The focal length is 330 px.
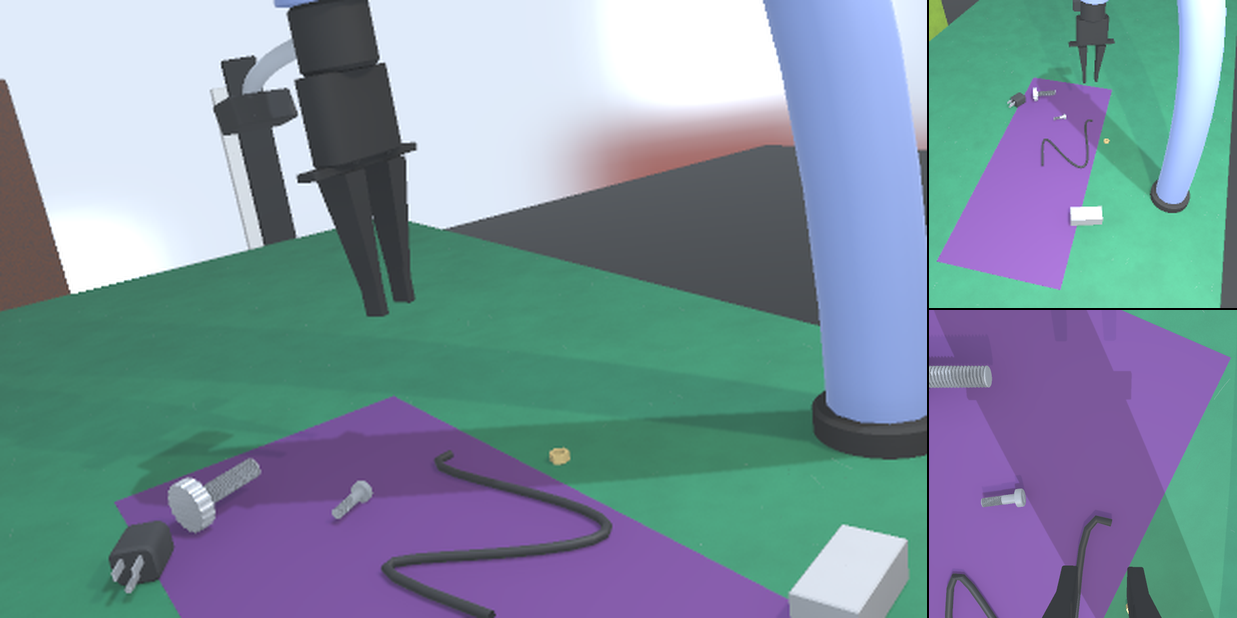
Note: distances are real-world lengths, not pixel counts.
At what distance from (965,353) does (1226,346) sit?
19.9 cm

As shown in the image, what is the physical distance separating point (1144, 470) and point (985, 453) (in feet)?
0.436

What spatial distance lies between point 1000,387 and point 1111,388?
0.289 ft

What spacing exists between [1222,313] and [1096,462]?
0.146m

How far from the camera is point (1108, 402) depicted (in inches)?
10.24

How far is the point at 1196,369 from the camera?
0.250 metres

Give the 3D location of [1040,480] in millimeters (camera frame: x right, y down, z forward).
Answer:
(-35, 14, 279)

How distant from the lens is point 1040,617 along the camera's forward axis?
312 millimetres

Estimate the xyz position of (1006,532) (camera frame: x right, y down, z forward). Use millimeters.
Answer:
(-68, 60, 292)

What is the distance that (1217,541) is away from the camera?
284 mm

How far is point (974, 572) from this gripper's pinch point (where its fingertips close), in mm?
187

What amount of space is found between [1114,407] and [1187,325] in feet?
0.265

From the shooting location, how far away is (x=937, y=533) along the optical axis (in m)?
0.296

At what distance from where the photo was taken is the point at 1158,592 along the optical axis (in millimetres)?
299

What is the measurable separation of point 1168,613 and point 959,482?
22.3 centimetres

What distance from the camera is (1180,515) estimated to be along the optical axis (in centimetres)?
28.0

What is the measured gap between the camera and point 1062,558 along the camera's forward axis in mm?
296

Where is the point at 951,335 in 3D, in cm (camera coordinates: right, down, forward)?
(-10.1, -9.8, 25.4)

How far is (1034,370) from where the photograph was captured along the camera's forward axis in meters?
0.257
